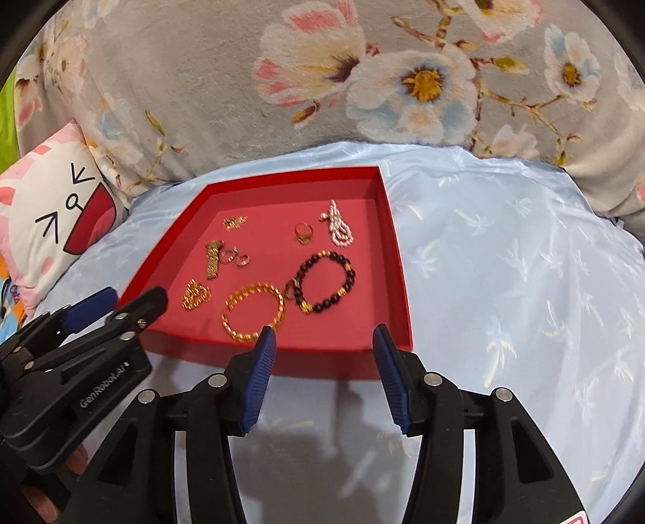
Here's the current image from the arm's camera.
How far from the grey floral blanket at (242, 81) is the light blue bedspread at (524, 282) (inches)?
Just about 18.3 inches.
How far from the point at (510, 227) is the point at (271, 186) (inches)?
Just about 12.2 inches.
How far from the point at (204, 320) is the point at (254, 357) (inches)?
Just about 5.9 inches.
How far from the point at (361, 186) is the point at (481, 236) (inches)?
Just about 6.4 inches.
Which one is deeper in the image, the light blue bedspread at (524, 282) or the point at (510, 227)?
The point at (510, 227).
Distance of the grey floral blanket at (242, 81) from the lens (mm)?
That's 295 millimeters.
